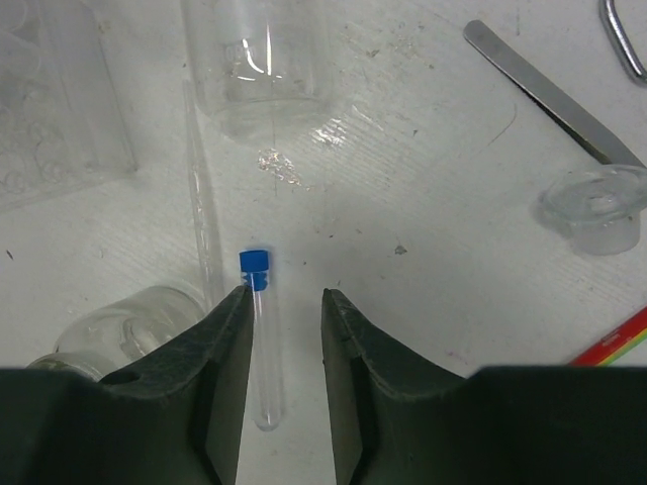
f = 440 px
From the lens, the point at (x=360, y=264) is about 20.0 cm away.
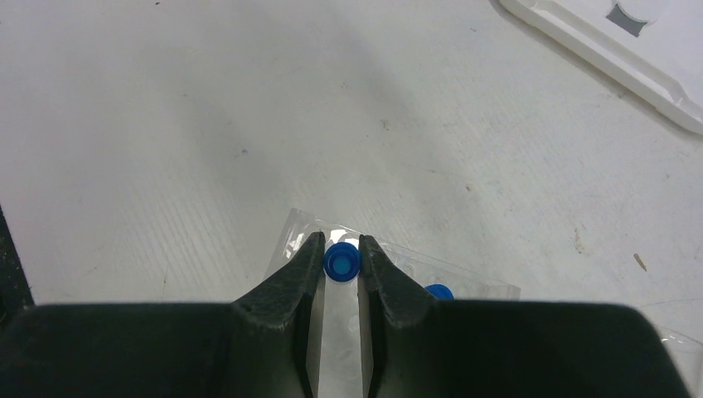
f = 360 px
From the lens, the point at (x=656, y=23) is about 28.4 cm away.
